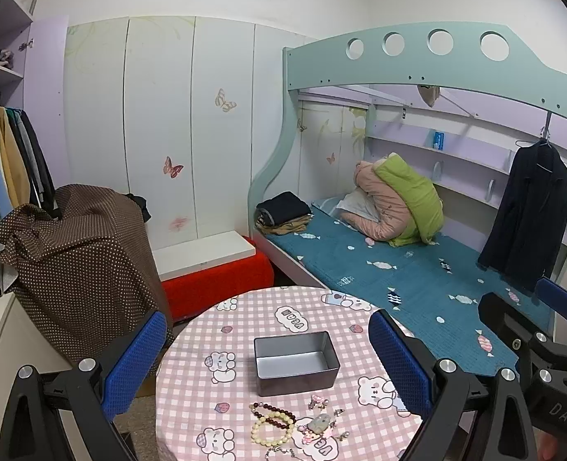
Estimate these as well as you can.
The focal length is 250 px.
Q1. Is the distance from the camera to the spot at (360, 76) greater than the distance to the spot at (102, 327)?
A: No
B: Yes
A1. B: Yes

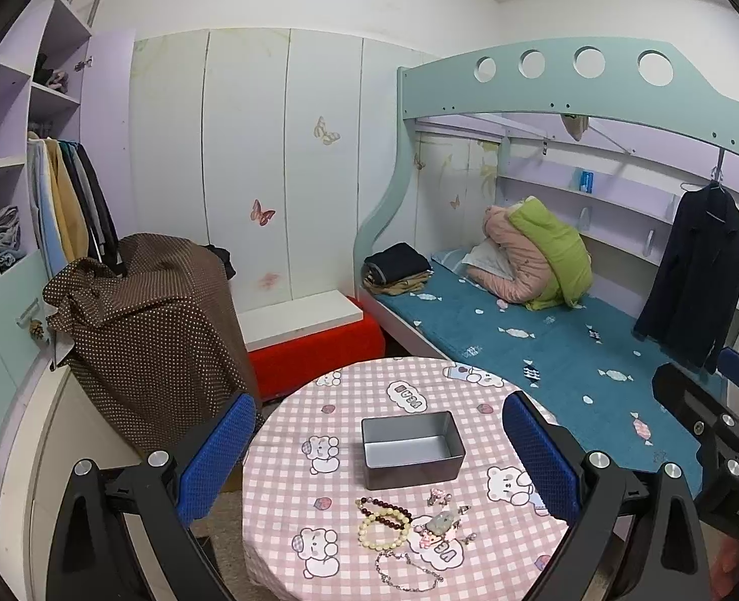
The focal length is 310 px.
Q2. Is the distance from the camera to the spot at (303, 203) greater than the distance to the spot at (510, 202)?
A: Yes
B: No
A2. B: No

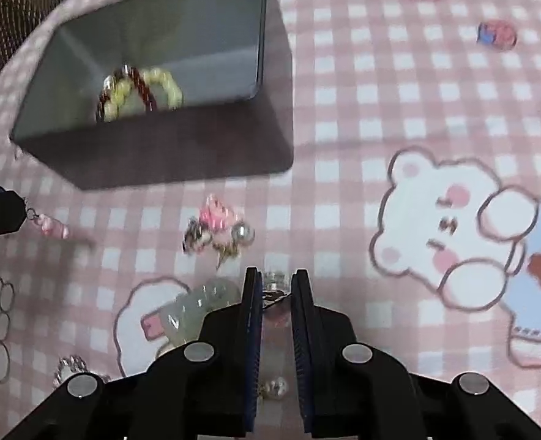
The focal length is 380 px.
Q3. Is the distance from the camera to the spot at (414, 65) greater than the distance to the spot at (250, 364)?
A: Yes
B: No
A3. A: Yes

